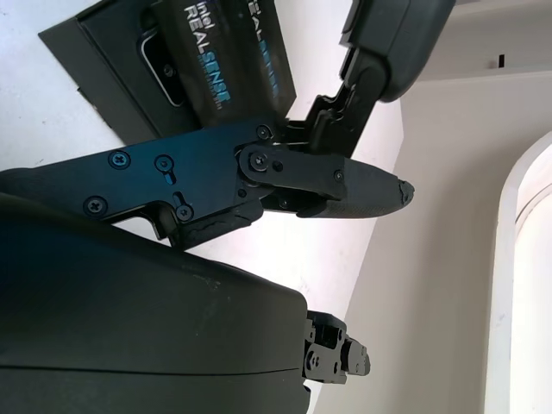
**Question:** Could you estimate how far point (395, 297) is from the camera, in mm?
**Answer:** The camera is 732 mm from point (395, 297).

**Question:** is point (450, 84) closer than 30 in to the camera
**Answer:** no

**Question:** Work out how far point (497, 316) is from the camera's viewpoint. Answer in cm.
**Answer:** Roughly 51.6 cm.

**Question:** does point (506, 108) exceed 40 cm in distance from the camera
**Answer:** yes

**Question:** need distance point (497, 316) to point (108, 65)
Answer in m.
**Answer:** Roughly 0.593 m.

